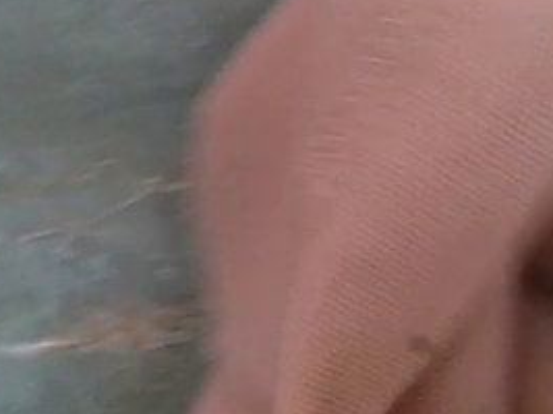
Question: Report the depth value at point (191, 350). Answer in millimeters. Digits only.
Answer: 178

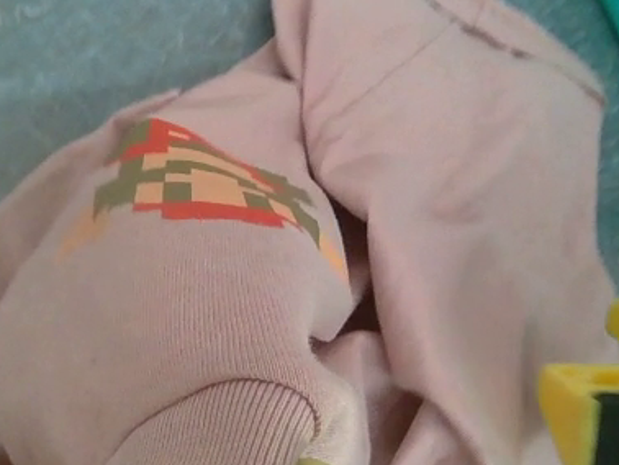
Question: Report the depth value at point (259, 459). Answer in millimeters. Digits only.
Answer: 72

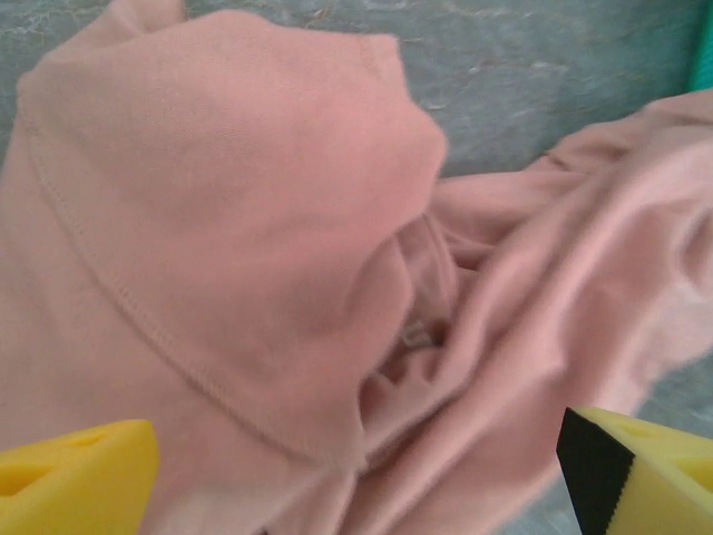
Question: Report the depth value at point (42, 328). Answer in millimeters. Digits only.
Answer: 140

